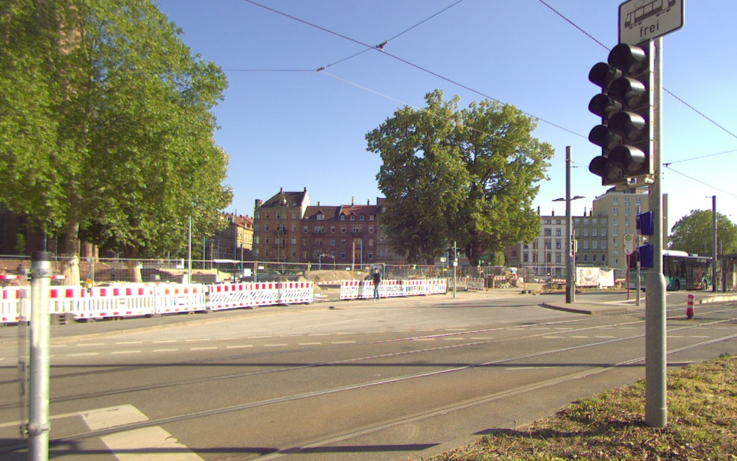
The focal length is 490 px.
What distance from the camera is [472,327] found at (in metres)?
12.3

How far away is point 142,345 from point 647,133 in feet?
30.7

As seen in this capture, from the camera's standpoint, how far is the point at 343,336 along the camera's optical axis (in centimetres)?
1066

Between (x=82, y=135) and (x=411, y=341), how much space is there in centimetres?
2846

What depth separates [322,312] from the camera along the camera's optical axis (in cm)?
1764

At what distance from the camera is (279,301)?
23.1 metres

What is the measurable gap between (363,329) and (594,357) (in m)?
5.68

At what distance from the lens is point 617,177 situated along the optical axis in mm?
4314

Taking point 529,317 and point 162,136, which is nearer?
point 529,317

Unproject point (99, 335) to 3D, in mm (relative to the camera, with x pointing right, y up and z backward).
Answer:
(-6225, -2332, -11622)

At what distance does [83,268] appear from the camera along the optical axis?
58455mm

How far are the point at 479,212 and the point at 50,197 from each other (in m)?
38.8

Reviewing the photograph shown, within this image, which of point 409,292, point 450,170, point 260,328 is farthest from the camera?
point 450,170

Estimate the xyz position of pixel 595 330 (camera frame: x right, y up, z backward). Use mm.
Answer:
(5589, -2365, -11746)

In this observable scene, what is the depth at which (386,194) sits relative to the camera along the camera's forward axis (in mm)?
56195

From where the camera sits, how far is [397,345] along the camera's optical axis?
30.8 feet

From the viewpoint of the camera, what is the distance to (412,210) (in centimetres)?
5297

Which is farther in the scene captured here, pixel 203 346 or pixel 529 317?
pixel 529 317

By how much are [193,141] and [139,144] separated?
15.2 feet

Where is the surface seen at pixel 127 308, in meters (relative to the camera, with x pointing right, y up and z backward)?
(-8.09, -2.52, -16.89)

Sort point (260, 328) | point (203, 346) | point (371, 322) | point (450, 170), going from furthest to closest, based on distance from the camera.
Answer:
point (450, 170) → point (371, 322) → point (260, 328) → point (203, 346)

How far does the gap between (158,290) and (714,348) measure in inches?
654

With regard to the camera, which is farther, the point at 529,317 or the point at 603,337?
the point at 529,317
